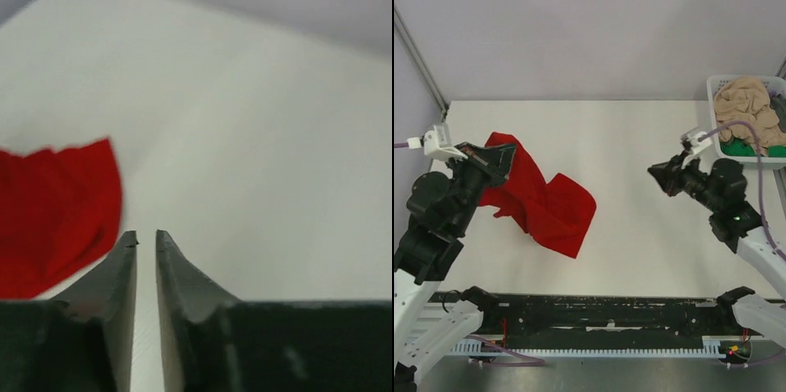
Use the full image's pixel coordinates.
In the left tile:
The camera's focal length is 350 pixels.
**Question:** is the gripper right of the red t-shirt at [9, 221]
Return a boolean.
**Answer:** true

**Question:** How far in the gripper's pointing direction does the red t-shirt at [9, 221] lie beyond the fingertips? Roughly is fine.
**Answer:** Approximately 0.18 m.

